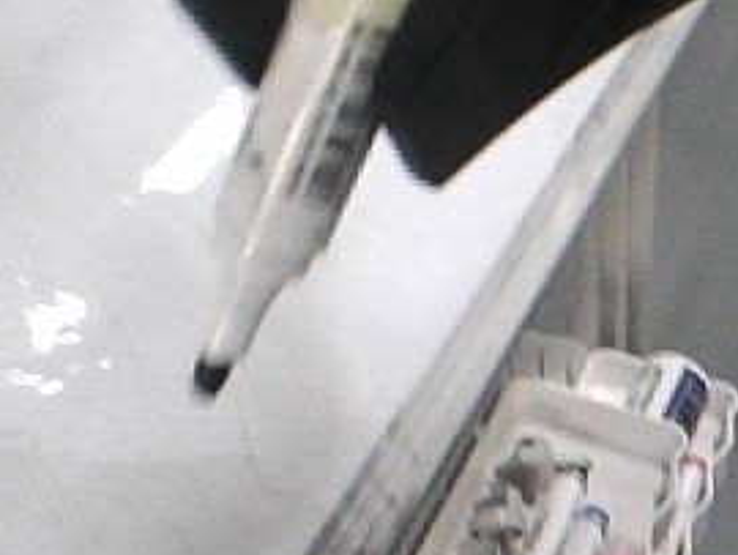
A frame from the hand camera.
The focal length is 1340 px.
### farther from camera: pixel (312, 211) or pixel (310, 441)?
pixel (310, 441)

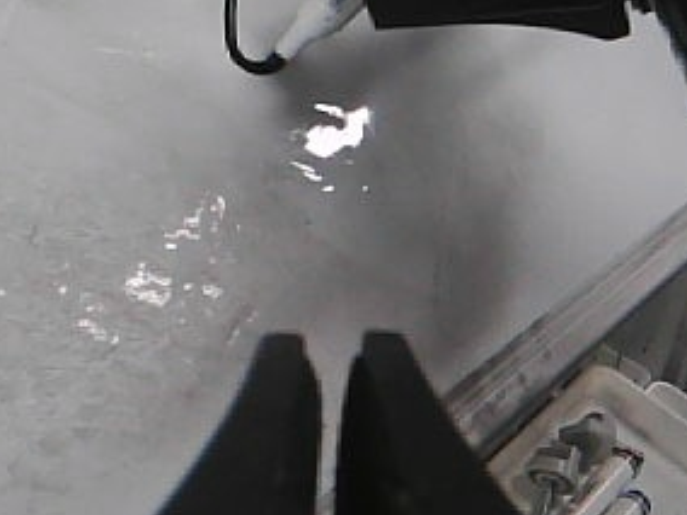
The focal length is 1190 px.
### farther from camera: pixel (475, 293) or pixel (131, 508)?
pixel (475, 293)

